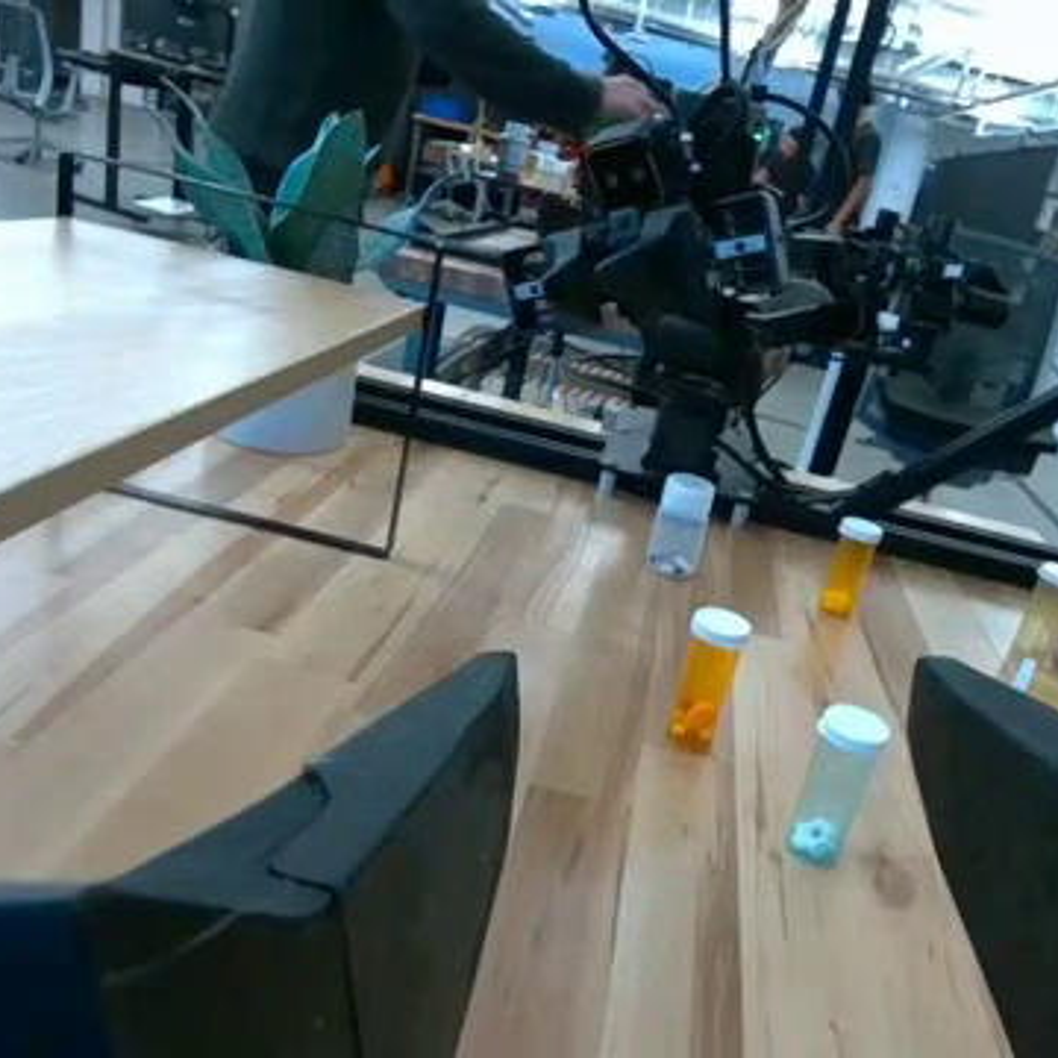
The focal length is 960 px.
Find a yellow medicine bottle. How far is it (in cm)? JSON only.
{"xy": [721, 630], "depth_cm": 43.0}
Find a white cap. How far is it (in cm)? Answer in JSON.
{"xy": [853, 730], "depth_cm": 36.8}
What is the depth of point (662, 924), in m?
0.337
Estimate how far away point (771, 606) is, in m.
0.616
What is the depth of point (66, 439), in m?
0.234
